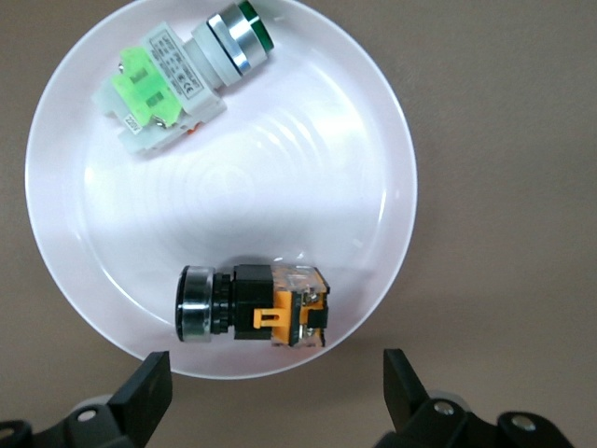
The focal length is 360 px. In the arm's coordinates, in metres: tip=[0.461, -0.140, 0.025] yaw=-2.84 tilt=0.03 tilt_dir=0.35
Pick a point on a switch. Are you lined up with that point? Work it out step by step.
Switch: at (253, 302)
Where the gripper would land: (277, 352)
Gap right in the picture ≈ -0.010 m
Gap up in the picture ≈ 0.026 m
Picture right, in the arm's axes = (cos(yaw), sin(yaw)) = (cos(-2.84), sin(-2.84)) = (-0.955, -0.297)
Picture up, in the arm's axes = (-sin(yaw), cos(yaw)) = (0.297, -0.955)
Move = gap right × picture right + gap up × picture up = -0.010 × (-0.955, -0.297) + 0.026 × (0.297, -0.955) = (0.017, -0.022) m
Target = tip + move = (0.461, -0.140) + (0.017, -0.022) = (0.478, -0.162) m
Length of the move = √(0.017² + (-0.022)²) = 0.028 m
Lined up (within 0.02 m)? 0.028 ≥ 0.02, so no
